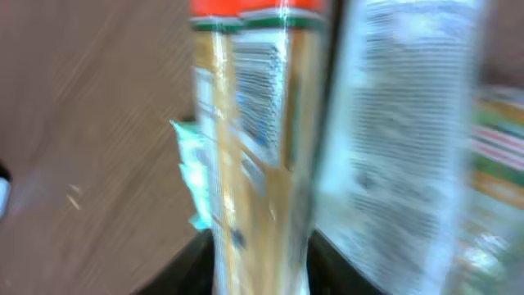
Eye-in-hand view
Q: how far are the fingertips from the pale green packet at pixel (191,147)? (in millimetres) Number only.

104

